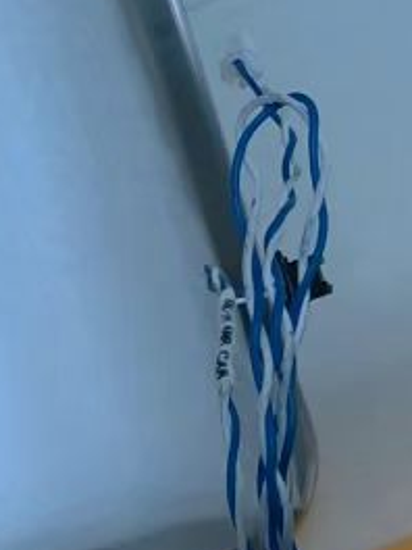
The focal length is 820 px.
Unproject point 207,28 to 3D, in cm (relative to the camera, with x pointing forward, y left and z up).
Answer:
(26.6, -0.1, 7.7)

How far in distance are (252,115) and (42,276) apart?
0.273 ft

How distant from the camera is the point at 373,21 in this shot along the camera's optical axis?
264mm

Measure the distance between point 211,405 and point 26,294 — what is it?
2.68 inches

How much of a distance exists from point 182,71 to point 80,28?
33mm

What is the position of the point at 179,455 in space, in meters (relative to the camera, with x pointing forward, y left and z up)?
(0.269, 0.008, -0.059)

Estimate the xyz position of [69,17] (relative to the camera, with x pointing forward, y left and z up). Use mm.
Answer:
(262, 41, 77)

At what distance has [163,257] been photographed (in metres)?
0.266

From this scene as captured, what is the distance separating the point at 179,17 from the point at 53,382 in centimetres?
12.1

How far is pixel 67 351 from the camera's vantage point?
0.268 meters

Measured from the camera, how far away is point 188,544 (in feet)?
0.828

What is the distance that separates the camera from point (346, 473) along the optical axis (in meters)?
0.274

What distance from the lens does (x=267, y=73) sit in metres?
0.266

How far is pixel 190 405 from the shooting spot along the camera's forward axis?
0.268m

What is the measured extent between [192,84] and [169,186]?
0.106ft

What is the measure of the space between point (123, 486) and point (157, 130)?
115mm

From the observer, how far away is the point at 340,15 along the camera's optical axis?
0.265m

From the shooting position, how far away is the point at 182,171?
264 mm
